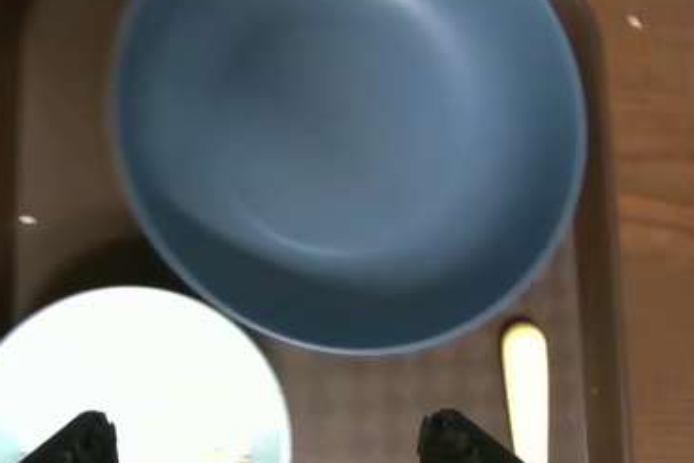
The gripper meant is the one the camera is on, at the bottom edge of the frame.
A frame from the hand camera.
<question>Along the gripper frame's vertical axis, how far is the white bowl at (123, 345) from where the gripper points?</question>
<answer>Down 88mm.</answer>
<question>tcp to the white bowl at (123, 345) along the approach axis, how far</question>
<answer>About 142mm.</answer>
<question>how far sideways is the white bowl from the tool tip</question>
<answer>Left 60mm.</answer>
